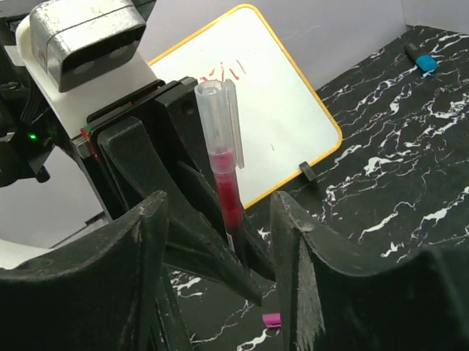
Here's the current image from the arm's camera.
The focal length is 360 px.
Input: Length of the translucent greyish pen cap at (215, 93) in inches?
Output: 1.2 inches.
Input: For my lab report, what is the width of the translucent greyish pen cap at (215, 93) in inches?
Output: 0.6 inches.
